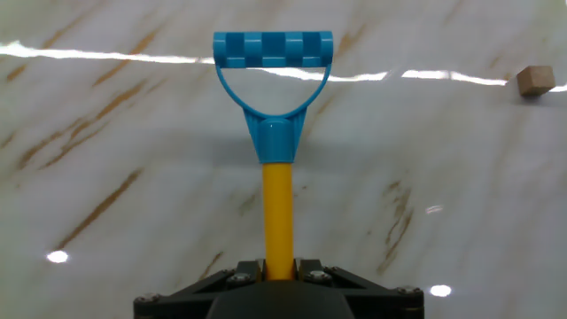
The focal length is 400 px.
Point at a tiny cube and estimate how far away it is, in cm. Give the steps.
Position in the image: (534, 80)
Edge pixels: (533, 66), (538, 96)
Size in pixels = √((538 − 533)² + (96 − 66)²) = 30 px
Actual size ≈ 2.7 cm
Distance = focal length × actual size / size in pixels = 400 × 2.7 / 30 = 36.0 cm
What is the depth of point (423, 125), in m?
0.337
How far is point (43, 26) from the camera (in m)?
0.344
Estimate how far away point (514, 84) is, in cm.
35.1
